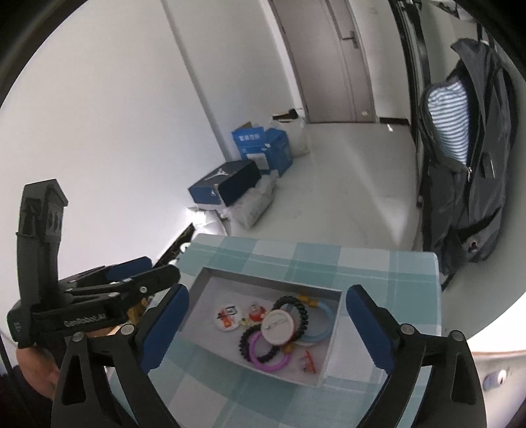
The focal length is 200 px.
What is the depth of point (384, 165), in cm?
116.3
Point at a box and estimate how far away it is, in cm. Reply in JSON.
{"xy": [225, 184], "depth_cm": 98.6}
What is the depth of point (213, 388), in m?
0.19
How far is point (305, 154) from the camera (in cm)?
155.0
